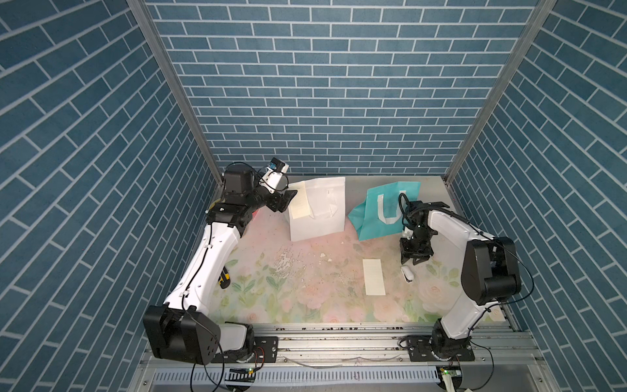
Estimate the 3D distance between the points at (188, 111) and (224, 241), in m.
0.719
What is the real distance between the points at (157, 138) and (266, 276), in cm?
61.1
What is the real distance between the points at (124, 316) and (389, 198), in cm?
90.5
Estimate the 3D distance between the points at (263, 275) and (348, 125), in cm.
70.5
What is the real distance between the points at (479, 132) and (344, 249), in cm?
76.8
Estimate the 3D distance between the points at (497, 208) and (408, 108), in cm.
52.3
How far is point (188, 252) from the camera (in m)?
1.001
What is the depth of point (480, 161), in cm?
103.3
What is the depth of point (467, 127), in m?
1.055
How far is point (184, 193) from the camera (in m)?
0.963
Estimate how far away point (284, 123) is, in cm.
102.7
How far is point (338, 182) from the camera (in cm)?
91.6
